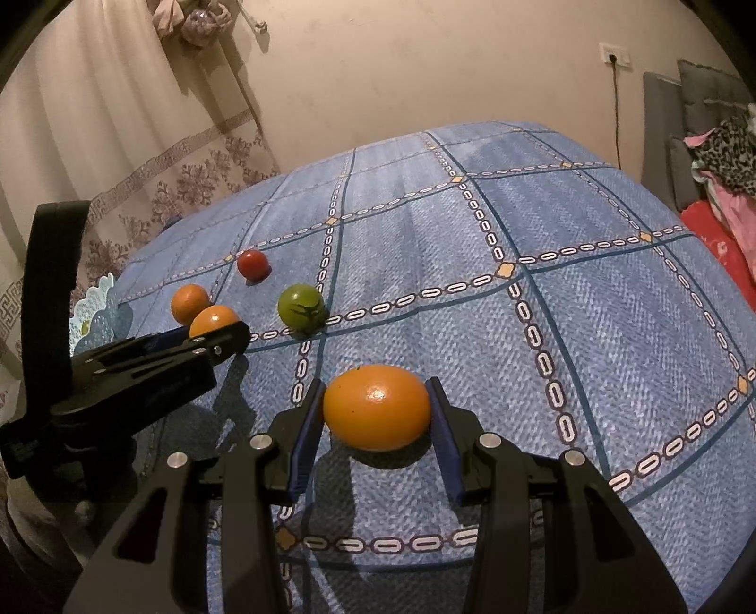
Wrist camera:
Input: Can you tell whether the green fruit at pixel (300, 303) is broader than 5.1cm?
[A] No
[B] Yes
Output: A
